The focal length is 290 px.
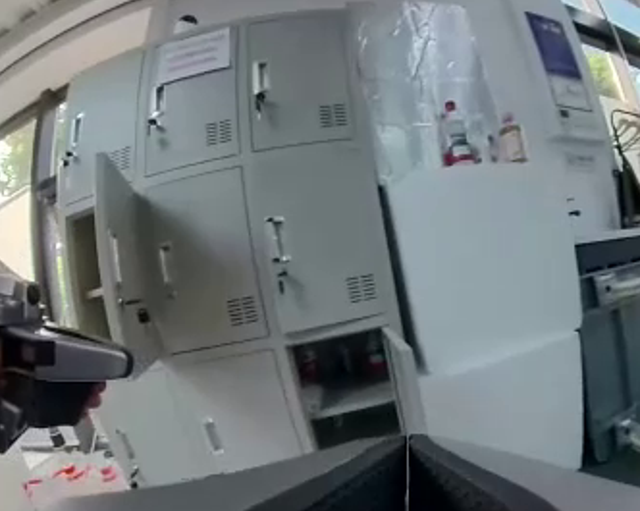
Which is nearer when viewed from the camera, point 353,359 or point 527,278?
point 527,278

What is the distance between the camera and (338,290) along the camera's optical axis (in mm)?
707

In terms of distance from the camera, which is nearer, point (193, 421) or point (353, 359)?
point (193, 421)

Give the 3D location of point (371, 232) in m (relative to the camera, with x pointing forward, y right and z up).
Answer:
(0.717, 0.122, 0.058)

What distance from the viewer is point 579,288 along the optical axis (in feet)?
1.989

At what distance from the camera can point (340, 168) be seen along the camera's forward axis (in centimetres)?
73.5

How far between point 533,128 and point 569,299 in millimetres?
1003

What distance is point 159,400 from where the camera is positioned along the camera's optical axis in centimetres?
72.5

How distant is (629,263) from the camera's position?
0.667m

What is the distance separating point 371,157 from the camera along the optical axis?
73.3 centimetres

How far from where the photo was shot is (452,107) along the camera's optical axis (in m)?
0.771

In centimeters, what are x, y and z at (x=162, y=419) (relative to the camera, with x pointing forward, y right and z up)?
(72.0, -44.7, -41.5)

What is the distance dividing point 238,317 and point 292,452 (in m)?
0.376

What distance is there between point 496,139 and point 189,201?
0.846m

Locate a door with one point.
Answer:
(116, 274)

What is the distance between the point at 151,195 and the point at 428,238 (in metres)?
0.711

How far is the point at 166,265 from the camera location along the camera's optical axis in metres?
0.748

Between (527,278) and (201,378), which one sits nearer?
(527,278)
